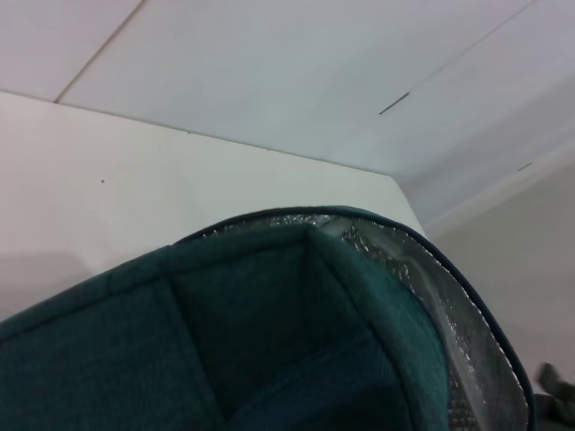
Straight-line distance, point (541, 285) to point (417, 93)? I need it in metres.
My estimate is 1.164m.
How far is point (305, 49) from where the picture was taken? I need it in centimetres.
Estimated at 48.9cm.
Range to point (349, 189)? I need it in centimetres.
Somewhere near 76.8cm.
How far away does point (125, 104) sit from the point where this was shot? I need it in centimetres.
45.3cm or so.
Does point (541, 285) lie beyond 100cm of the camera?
Yes.
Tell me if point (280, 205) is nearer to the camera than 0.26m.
No.
